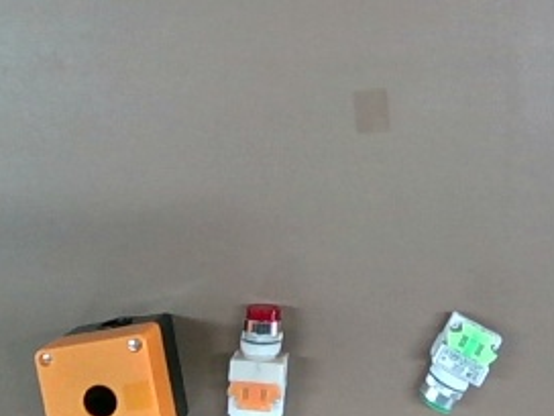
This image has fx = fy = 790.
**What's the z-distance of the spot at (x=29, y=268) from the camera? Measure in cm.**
roughly 58.2 cm

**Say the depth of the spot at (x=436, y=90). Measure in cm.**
roughly 53.3 cm

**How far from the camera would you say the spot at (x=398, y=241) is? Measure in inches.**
roughly 21.5 in

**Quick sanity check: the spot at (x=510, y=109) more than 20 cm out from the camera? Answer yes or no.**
yes

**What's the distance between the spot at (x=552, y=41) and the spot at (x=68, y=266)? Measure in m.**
roughly 0.372 m

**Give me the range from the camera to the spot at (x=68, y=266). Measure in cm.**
roughly 57.9 cm

